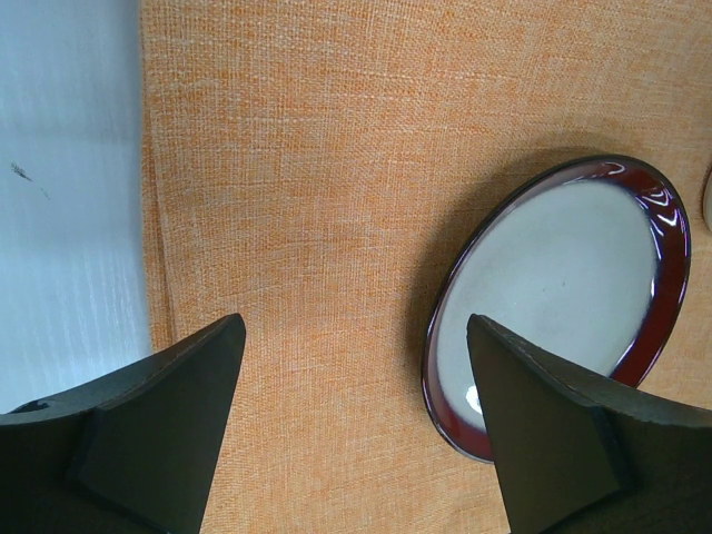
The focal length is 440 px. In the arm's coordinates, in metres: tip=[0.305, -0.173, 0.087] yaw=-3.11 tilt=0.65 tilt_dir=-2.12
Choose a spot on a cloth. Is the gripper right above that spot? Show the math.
Cloth: at (332, 144)
Going straight down, the gripper lands at: (303, 267)
Offset right in the image ≈ 0.014 m
Offset up in the image ≈ 0.056 m
Image right, in the arm's axes = (cos(yaw), sin(yaw)) = (cos(-3.11), sin(-3.11)) = (-1.000, -0.032)
Image up, in the arm's axes = (-sin(yaw), cos(yaw)) = (0.032, -1.000)
Move = offset right * image right + offset up * image up = 0.014 * (-1.000, -0.032) + 0.056 * (0.032, -1.000) = (-0.012, -0.056) m
Goal = tip + move = (0.305, -0.173) + (-0.012, -0.056) = (0.293, -0.229) m
Distance to move = sqrt((-0.012)^2 + (-0.056)^2) = 0.057 m
Lined up (within 0.02 m)? 0.057 >= 0.02, so no
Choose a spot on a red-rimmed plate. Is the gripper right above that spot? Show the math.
Red-rimmed plate: at (576, 261)
Going straight down, the gripper lands at: (303, 267)
Offset right in the image ≈ 0.171 m
Offset up in the image ≈ -0.017 m
Image right, in the arm's axes = (cos(yaw), sin(yaw)) = (cos(-3.11), sin(-3.11)) = (-1.000, -0.032)
Image up, in the arm's axes = (-sin(yaw), cos(yaw)) = (0.032, -1.000)
Move = offset right * image right + offset up * image up = 0.171 * (-1.000, -0.032) + (-0.017) * (0.032, -1.000) = (-0.172, 0.012) m
Goal = tip + move = (0.305, -0.173) + (-0.172, 0.012) = (0.133, -0.161) m
Distance to move = sqrt((-0.172)^2 + 0.012^2) = 0.172 m
Lined up (within 0.02 m)? 0.172 >= 0.02, so no
